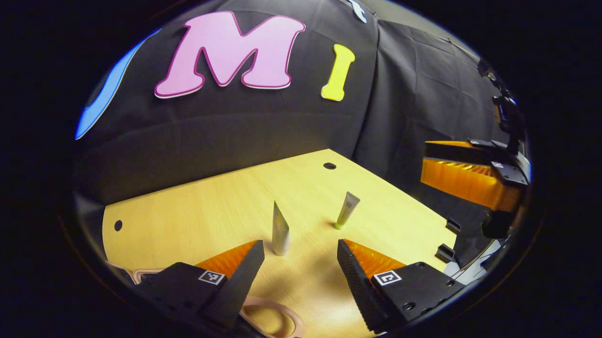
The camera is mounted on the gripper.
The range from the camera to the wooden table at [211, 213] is 34.3 cm.
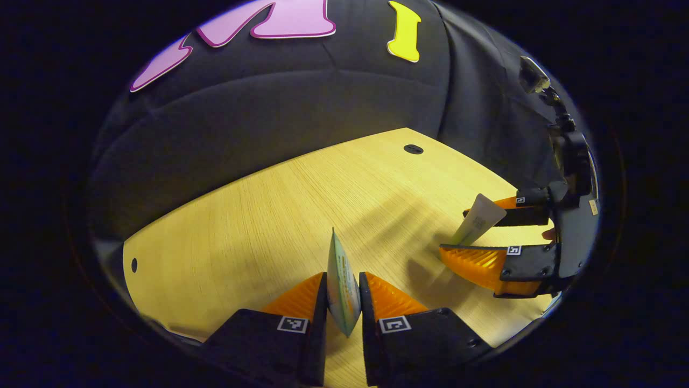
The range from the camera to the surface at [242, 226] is 24.6 cm.
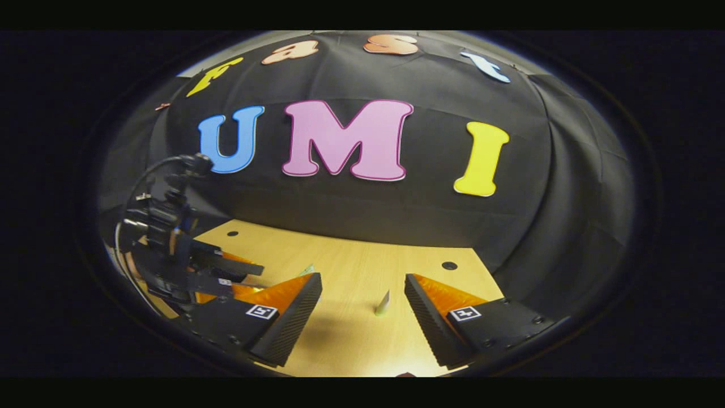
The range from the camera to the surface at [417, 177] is 47.4 cm.
